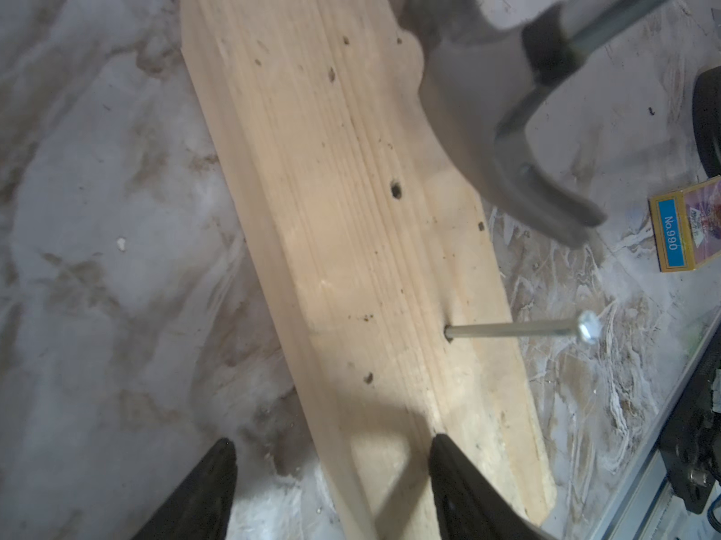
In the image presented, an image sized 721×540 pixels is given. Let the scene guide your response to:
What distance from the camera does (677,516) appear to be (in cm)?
26.4

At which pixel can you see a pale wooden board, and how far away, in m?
[354,243], 0.090 m

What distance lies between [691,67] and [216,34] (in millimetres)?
460

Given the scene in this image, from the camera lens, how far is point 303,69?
86mm

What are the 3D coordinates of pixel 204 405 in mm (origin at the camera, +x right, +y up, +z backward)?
(-55, -45, -100)

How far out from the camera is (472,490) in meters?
0.071

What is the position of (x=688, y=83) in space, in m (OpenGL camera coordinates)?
(0.311, 0.168, -0.332)

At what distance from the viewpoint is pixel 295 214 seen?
0.082 metres

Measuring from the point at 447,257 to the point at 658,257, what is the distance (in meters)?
0.274

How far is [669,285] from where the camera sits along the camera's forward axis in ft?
0.935

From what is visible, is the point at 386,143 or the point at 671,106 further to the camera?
the point at 671,106

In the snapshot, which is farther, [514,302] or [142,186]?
[514,302]

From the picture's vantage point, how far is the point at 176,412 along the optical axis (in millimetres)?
96

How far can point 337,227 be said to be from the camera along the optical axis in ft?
0.288

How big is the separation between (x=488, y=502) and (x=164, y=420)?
9.7 cm

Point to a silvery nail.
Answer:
(513, 330)

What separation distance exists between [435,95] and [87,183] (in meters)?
0.107

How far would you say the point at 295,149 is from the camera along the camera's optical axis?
0.274 feet

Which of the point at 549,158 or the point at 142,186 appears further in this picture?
the point at 549,158
